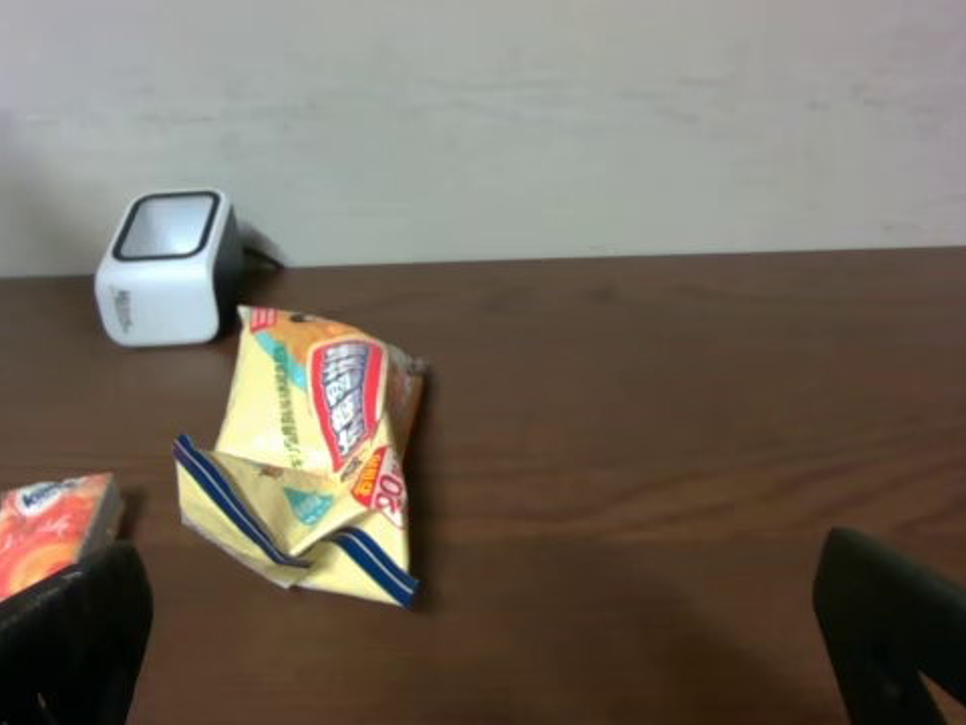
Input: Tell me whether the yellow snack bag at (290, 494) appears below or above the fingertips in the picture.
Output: above
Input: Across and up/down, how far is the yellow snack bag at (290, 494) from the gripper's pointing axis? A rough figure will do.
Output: left 0.08 meters, down 0.10 meters
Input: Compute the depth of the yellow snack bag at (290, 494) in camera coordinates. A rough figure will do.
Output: roughly 0.28 meters
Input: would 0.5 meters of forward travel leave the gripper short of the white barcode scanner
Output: nope
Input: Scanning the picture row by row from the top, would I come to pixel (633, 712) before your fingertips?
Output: nope
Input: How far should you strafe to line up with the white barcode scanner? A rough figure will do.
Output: left 0.22 meters
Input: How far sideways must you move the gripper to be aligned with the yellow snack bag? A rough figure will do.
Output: left 0.08 meters
